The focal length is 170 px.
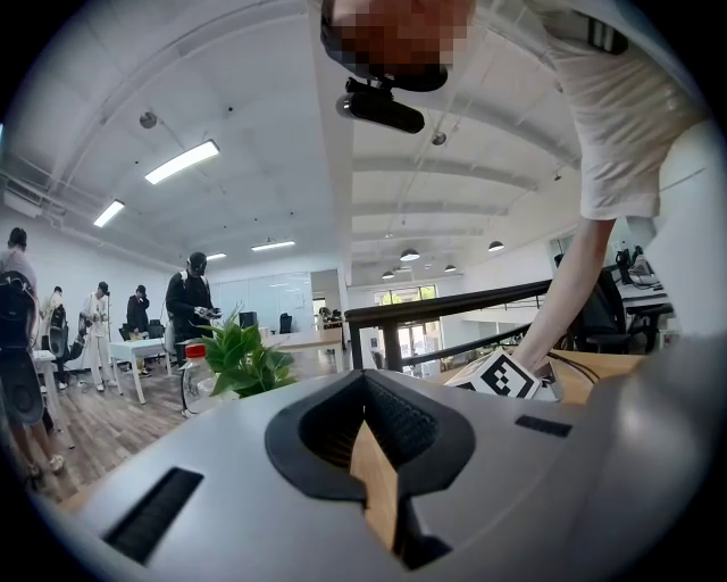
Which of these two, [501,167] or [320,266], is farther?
[320,266]

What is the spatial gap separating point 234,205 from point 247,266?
246.5 cm

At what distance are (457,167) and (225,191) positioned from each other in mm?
5213

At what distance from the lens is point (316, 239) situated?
5.779 m

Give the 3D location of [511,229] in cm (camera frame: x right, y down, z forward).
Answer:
(531.3, -215.8, 483.8)

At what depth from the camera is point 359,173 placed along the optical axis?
3231 millimetres

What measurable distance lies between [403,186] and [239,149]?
11.726ft

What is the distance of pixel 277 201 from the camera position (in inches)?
145.84

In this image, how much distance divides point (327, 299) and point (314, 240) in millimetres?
2154

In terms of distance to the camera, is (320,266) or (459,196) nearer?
(459,196)

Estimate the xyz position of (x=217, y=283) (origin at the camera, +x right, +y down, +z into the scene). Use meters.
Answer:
(-5.174, -0.195, 5.015)

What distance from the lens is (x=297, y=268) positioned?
5.666 metres

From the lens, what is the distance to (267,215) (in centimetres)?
415.7

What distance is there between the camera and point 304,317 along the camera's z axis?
218.86 inches

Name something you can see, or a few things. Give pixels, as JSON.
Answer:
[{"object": "green plant", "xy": [245, 357]}]

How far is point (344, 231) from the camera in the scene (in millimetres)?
2470

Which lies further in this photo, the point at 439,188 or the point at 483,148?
the point at 439,188

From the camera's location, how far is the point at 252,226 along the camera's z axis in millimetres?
4519
